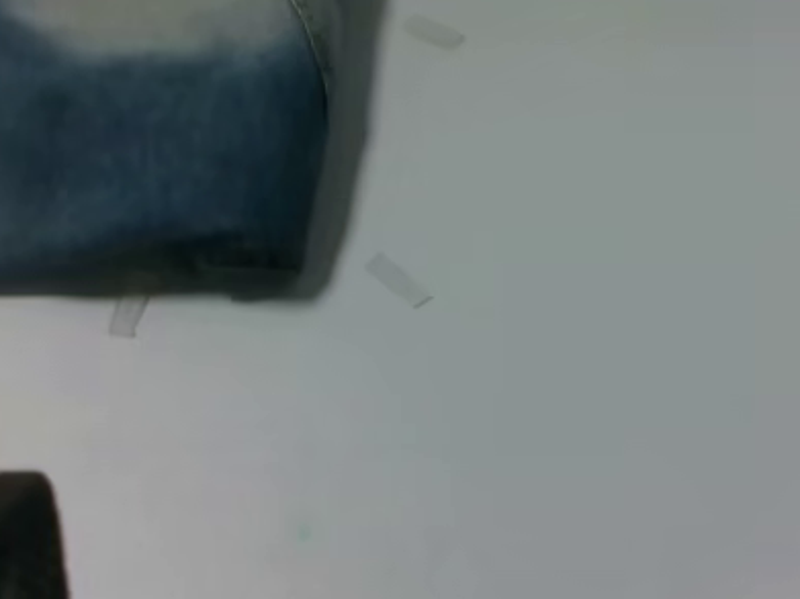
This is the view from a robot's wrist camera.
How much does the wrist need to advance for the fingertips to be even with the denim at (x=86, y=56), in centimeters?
40.4 cm
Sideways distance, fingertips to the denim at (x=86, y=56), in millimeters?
157 mm left
